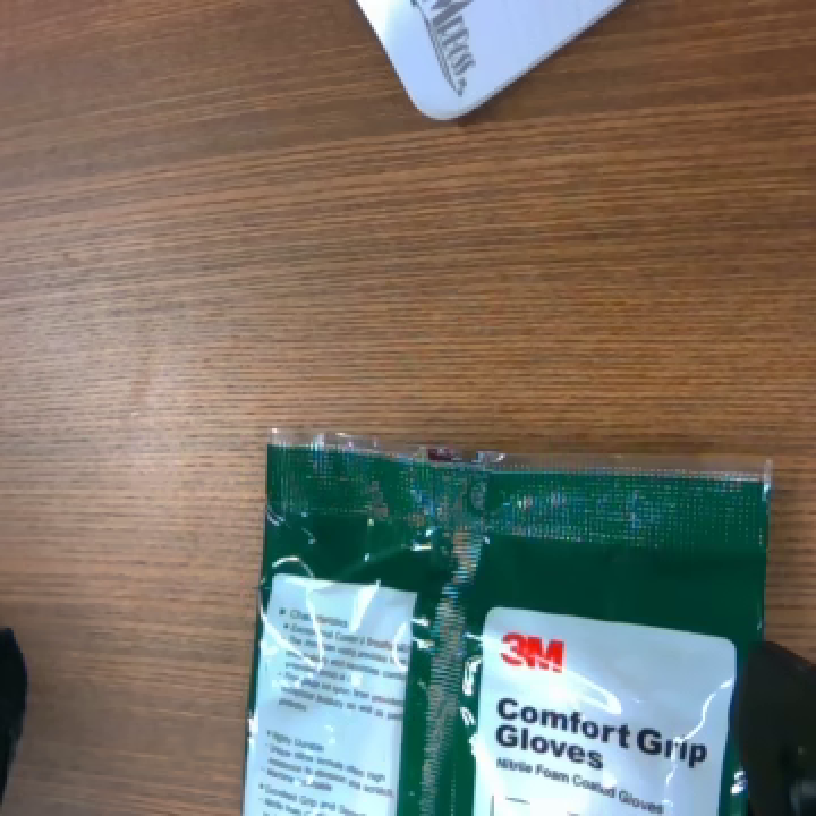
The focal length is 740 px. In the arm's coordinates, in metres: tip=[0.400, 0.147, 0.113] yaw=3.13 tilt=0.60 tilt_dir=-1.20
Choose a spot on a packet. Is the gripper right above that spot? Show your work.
Packet: pixel (508, 631)
Spot straight below the gripper: (479, 581)
Error right in the picture ≈ 0.008 m
Error up in the picture ≈ -0.013 m
Picture right, in the arm's axes = (cos(yaw), sin(yaw)) = (cos(3.13), sin(3.13)) = (-1.000, 0.012)
Picture up, in the arm's axes = (-sin(yaw), cos(yaw)) = (-0.012, -1.000)
Move = error right · picture right + error up · picture up = 0.008 · (-1.000, 0.012) + (-0.013) · (-0.012, -1.000) = (-0.008, 0.013) m
Goal = tip + move = (0.400, 0.147) + (-0.008, 0.013) = (0.392, 0.160) m
Length of the move = √((-0.008)² + 0.013²) = 0.015 m
Lined up (within 0.02 m)? 0.015 < 0.02, so yes
